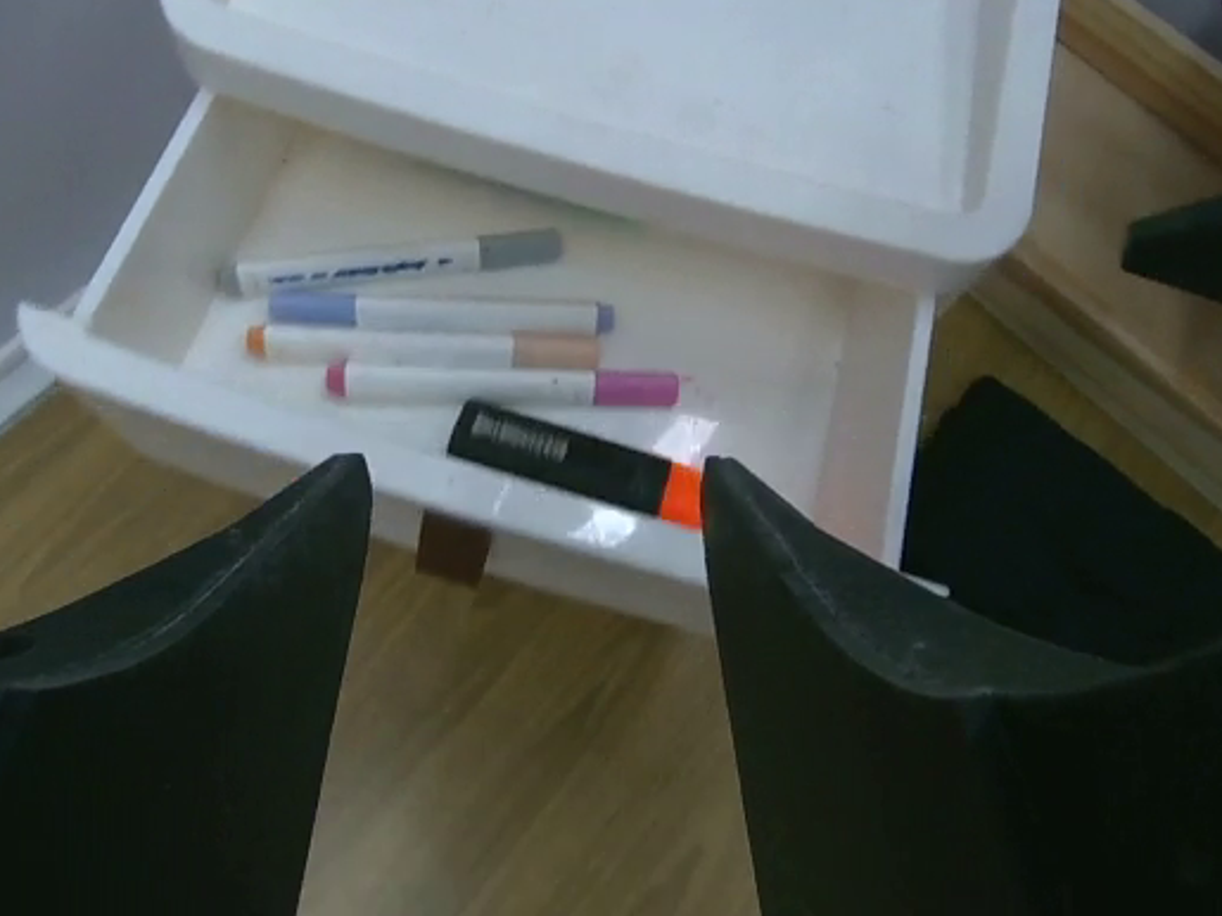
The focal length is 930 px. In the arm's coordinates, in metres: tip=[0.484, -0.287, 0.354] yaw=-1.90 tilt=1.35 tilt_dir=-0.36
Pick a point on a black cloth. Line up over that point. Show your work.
Black cloth: at (1045, 539)
Spot straight below the gripper: (491, 717)
Offset right in the image ~ 0.266 m
Offset up in the image ~ 0.077 m
Image right, in the arm's axes = (cos(yaw), sin(yaw)) = (cos(-1.90), sin(-1.90)) = (-0.323, -0.946)
Image up, in the arm's axes = (-sin(yaw), cos(yaw)) = (0.946, -0.323)
Move = offset right * image right + offset up * image up = 0.266 * (-0.323, -0.946) + 0.077 * (0.946, -0.323) = (-0.013, -0.277) m
Goal = tip + move = (0.484, -0.287) + (-0.013, -0.277) = (0.471, -0.564) m
Distance to move = sqrt((-0.013)**2 + (-0.277)**2) = 0.277 m
Lined up already (within 0.02 m)? 0.277 >= 0.02, so no
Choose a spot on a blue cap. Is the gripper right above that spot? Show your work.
Blue cap: at (300, 307)
Spot straight below the gripper: (491, 717)
Offset right in the image ~ -0.074 m
Offset up in the image ~ 0.113 m
Image right, in the arm's axes = (cos(yaw), sin(yaw)) = (cos(-1.90), sin(-1.90)) = (-0.323, -0.946)
Image up, in the arm's axes = (-sin(yaw), cos(yaw)) = (0.946, -0.323)
Move = offset right * image right + offset up * image up = -0.074 * (-0.323, -0.946) + 0.113 * (0.946, -0.323) = (0.131, 0.034) m
Goal = tip + move = (0.484, -0.287) + (0.131, 0.034) = (0.615, -0.253) m
Distance to move = sqrt(0.131**2 + 0.034**2) = 0.135 m
Lined up (within 0.02 m)? 0.135 >= 0.02, so no
